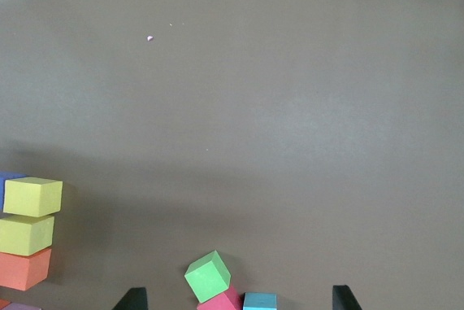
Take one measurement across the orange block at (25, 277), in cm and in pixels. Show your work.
Actual size: about 6.2 cm
Edge pixels: (25, 256), (25, 290)
Size in the image = 290 - 256 = 34 px
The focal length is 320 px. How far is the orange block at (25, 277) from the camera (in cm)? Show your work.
Depth = focal length * actual size / size in the image = 320 * 6.2 / 34 = 58.4 cm
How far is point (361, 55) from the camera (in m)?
0.582
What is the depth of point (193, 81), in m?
0.589
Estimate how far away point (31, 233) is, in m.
0.559
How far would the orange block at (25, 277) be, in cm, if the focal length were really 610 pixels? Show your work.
Depth = focal length * actual size / size in the image = 610 * 6.2 / 34 = 111.2 cm
